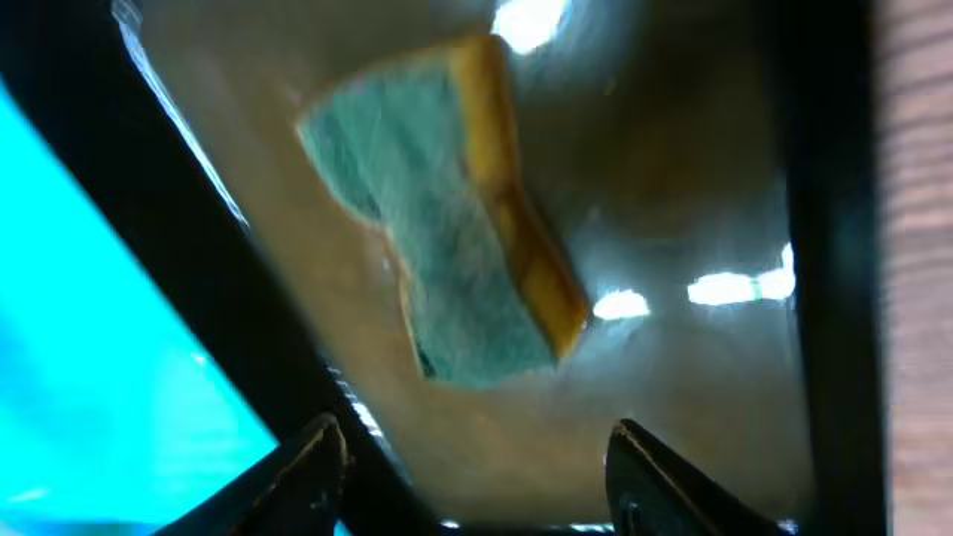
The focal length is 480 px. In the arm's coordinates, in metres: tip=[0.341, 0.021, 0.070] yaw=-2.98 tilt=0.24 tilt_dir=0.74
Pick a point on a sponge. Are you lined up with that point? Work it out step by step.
Sponge: pixel (447, 224)
Spot straight below the gripper: (507, 302)
Gap right in the image ≈ -0.018 m
Gap up in the image ≈ 0.022 m
Image right, in the arm's axes = (cos(yaw), sin(yaw)) = (cos(-2.98), sin(-2.98)) = (-0.987, -0.161)
Image up, in the arm's axes = (-sin(yaw), cos(yaw)) = (0.161, -0.987)
Move = gap right * image right + gap up * image up = -0.018 * (-0.987, -0.161) + 0.022 * (0.161, -0.987) = (0.021, -0.019) m
Goal = tip + move = (0.341, 0.021) + (0.021, -0.019) = (0.362, 0.002) m
Length of the move = sqrt(0.021^2 + (-0.019)^2) = 0.028 m
Lined up (within 0.02 m)? 0.028 >= 0.02, so no
